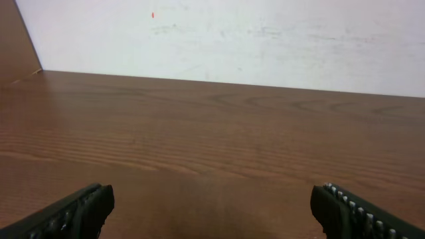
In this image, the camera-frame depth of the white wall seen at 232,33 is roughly 0.542 meters.
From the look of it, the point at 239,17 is 0.523 meters from the camera.
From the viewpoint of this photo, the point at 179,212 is 0.267 meters away.
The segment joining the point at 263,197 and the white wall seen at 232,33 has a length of 0.409 meters.
